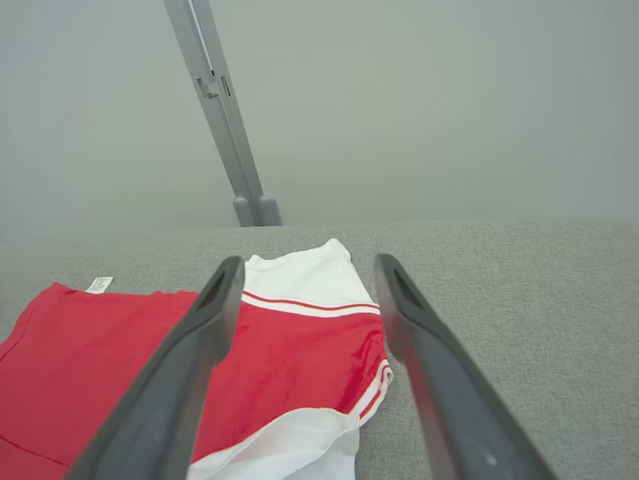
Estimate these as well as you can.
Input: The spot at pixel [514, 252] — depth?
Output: around 14.8 in
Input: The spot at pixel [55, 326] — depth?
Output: around 13.9 in
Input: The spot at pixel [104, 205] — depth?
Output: around 33.3 in
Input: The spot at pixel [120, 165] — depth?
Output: around 29.6 in
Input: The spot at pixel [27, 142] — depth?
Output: around 29.1 in
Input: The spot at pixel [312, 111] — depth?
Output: around 24.3 in
